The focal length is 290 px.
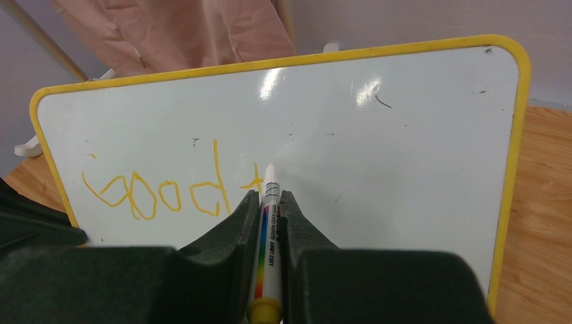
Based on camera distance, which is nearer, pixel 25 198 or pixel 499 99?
pixel 499 99

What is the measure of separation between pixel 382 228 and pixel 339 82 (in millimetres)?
106

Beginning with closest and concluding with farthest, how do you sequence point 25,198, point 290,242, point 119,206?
point 290,242, point 119,206, point 25,198

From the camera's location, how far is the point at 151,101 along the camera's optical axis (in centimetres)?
20.5

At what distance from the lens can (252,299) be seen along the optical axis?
0.079 meters

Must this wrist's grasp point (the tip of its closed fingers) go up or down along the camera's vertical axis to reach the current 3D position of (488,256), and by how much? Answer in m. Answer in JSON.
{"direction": "down", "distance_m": 0.046}

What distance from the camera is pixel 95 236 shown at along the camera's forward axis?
0.838 feet

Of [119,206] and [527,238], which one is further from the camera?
[527,238]

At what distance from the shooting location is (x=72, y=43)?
562mm

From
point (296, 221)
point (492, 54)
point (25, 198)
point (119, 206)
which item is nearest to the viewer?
point (296, 221)

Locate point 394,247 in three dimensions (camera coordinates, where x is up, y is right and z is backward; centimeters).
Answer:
(-6.3, 8.0, -20.8)

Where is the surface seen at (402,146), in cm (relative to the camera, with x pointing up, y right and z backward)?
(0.9, 7.6, -18.6)

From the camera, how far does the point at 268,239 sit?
10.2 centimetres

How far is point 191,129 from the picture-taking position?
0.681 ft

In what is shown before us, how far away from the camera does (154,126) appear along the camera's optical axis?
211mm

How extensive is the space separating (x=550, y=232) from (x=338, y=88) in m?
0.317

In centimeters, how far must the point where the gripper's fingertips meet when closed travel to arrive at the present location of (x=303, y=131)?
6.2

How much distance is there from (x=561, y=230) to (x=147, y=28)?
52.0 cm

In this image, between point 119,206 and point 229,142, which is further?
point 119,206

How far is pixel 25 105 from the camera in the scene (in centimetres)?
56.1

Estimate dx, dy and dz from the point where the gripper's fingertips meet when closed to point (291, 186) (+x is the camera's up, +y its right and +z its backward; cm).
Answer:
(0.1, 1.2, -5.9)

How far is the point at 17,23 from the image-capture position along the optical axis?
512mm

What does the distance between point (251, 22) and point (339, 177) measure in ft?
0.444

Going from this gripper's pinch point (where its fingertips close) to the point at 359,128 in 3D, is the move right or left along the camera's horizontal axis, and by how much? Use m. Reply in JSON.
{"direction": "right", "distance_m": 0.055}

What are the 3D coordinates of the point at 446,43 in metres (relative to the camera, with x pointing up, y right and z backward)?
(0.066, 0.092, -0.163)

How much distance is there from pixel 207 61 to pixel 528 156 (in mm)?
418

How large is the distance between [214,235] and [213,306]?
0.118 feet
